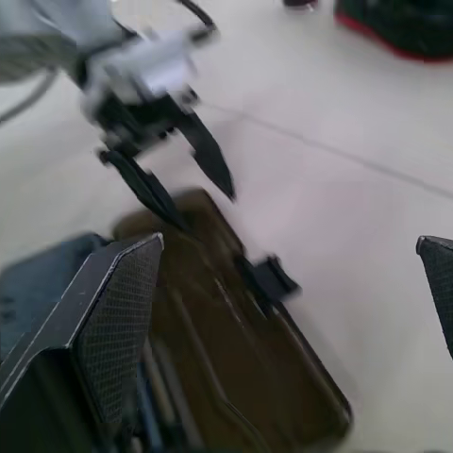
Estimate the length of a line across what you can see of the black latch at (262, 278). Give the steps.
Actual size ≈ 2.6 cm
Opposite edges: (249, 289), (280, 265)
Size in the image = √((280 − 249)² + (289 − 265)²) = 39 px
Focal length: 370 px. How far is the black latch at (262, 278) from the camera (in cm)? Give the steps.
Distance = focal length × actual size ÷ size in the image = 370 × 2.6 ÷ 39 = 24.7 cm
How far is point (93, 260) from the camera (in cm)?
7.7
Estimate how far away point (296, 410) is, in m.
0.203
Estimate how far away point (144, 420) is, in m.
0.210
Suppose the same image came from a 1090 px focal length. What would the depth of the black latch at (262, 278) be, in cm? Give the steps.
Distance = focal length × actual size ÷ size in the image = 1090 × 2.6 ÷ 39 = 72.7 cm
